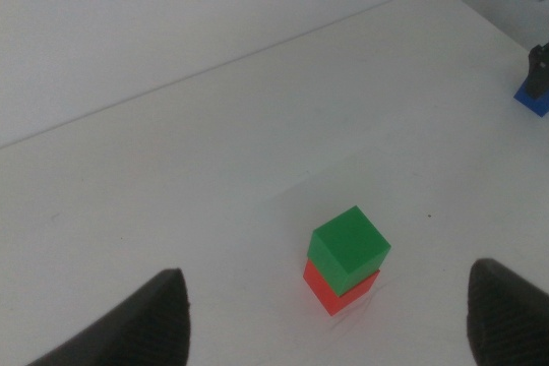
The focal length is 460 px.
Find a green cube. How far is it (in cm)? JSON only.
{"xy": [349, 245], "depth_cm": 39.9}
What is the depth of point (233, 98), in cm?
67.5
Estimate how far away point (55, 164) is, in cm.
56.6
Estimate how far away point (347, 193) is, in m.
0.598
